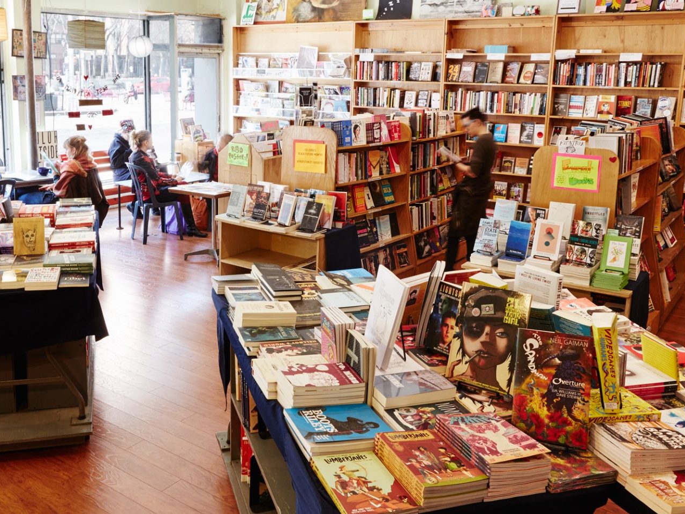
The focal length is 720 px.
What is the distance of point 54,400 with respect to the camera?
4021 mm

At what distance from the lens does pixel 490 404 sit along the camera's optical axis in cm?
250

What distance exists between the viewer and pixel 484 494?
2.05 m

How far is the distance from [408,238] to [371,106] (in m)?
3.65

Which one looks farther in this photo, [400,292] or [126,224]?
[126,224]

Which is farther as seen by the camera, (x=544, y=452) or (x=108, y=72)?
(x=108, y=72)

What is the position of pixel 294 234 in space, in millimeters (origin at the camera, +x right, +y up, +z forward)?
(-369, 171, 5464)

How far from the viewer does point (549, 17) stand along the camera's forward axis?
861 centimetres

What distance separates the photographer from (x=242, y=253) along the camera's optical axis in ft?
20.0

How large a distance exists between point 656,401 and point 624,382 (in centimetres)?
12

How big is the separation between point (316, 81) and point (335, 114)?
89cm

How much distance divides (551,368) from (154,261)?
5963 millimetres

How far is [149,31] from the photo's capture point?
10.8 m

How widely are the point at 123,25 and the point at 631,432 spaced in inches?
393

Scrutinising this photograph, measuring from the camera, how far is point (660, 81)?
8.23 m

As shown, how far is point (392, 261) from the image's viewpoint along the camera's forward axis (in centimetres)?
689

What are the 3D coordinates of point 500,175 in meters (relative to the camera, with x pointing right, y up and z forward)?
(2.03, 1.05, 9.46)

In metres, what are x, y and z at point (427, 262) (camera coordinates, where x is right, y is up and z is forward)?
(0.88, -0.06, 7.56)

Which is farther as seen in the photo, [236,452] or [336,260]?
[336,260]

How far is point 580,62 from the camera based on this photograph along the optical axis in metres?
8.74

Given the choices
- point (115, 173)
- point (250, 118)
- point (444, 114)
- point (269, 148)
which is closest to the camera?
point (269, 148)

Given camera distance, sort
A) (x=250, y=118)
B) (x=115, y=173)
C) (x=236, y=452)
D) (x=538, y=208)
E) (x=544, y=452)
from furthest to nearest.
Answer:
(x=250, y=118) > (x=115, y=173) > (x=538, y=208) > (x=236, y=452) > (x=544, y=452)

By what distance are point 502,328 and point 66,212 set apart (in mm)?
3761
